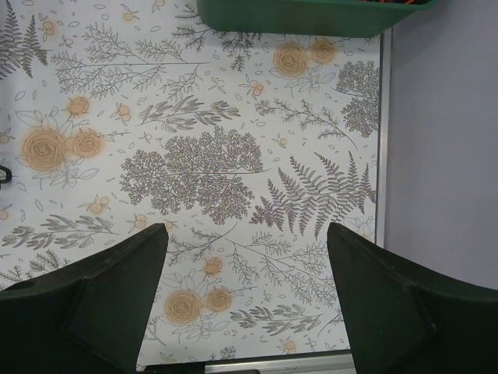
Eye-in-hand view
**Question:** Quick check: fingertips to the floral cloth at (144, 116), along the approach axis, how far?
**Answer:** approximately 0.186 metres

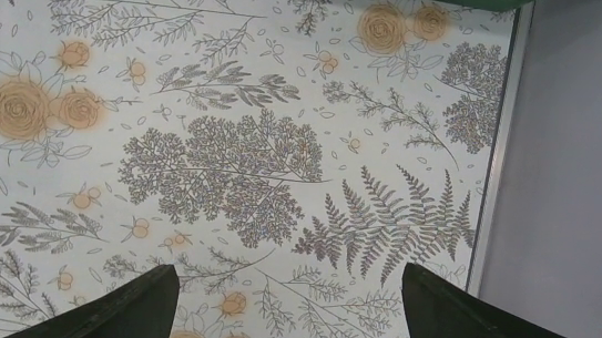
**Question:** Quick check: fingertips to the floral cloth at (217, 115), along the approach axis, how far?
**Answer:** approximately 0.192 metres

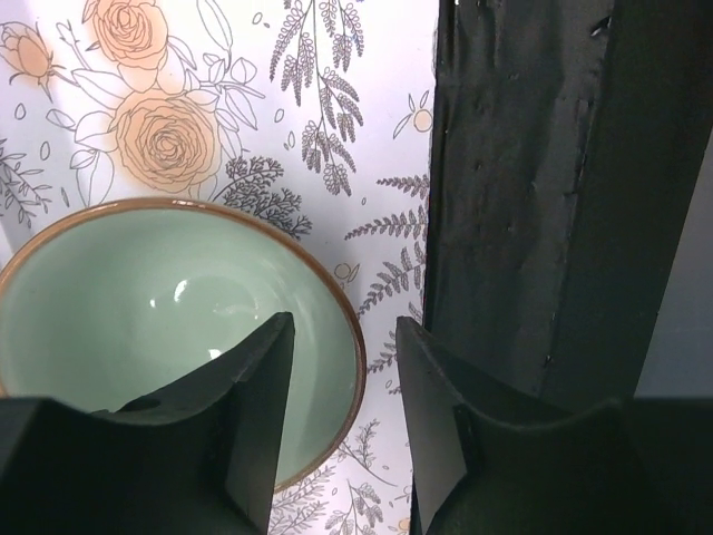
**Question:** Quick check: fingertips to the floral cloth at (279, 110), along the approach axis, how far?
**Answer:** approximately 0.077 metres

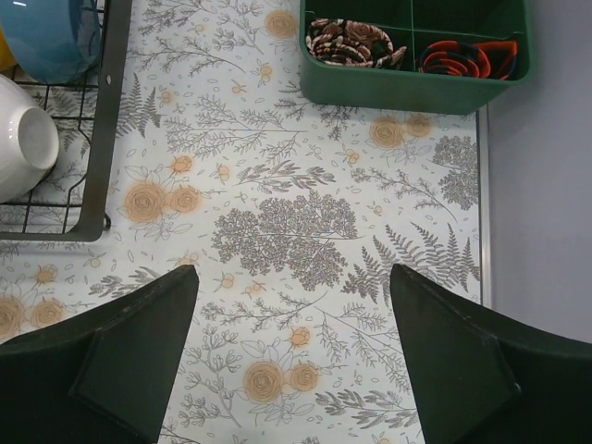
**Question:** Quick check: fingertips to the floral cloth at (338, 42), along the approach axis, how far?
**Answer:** approximately 0.311 metres

